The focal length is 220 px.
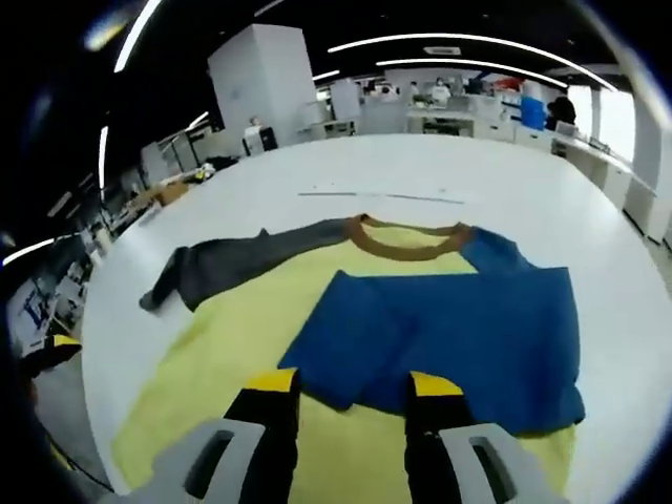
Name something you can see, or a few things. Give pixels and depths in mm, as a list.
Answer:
- blue sleeve (450, 330): 140 mm

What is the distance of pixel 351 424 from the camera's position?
0.11m

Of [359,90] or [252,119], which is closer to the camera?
[359,90]

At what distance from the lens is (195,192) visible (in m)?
0.78

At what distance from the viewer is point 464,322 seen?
0.14m

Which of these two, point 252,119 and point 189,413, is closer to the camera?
point 189,413

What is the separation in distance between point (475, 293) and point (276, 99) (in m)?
2.94

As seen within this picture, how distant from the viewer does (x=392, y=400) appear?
0.375 ft

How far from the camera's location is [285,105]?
212.6 cm

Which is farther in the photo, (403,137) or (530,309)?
(403,137)

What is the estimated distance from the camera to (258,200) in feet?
1.41

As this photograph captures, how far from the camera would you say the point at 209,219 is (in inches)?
16.81

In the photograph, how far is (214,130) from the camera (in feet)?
7.98

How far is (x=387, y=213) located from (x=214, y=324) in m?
0.24

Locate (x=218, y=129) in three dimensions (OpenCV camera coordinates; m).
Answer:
(-1.910, -2.094, 2.405)

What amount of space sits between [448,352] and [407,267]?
8.7 centimetres

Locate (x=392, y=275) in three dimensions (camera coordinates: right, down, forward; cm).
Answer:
(3.8, 0.4, 19.0)

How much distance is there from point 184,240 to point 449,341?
497 millimetres
